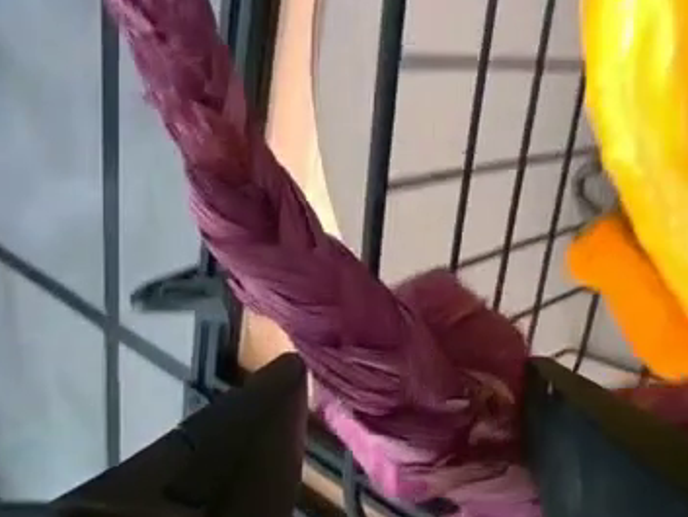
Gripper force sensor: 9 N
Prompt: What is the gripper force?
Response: 9 N

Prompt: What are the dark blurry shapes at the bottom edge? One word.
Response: Gripper

Prompt: what depth is the spot near (685, 176) at
Response: That's 18.0 centimetres.

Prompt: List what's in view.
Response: Purple braid, black wire bars, yellow object, orange object, gripper fingers

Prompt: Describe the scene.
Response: A thick purple braid runs diagonally across the view, with its lower end between two dark gripper fingers. Thin black wire bars stand behind it, against pale surfaces. A bright yellow object and a smaller orange one are partly visible on the right.

